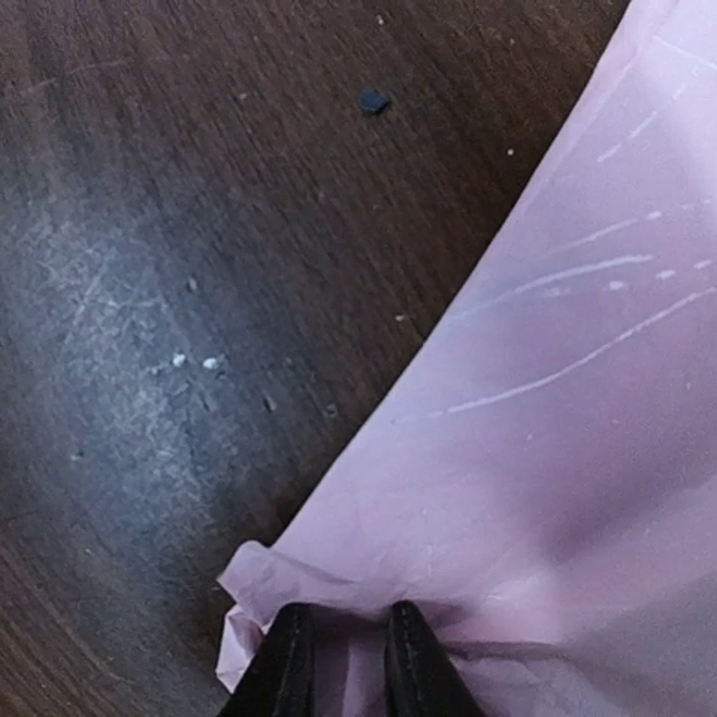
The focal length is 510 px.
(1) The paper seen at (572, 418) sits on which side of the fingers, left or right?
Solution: right
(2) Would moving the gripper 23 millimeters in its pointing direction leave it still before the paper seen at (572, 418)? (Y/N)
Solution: N.
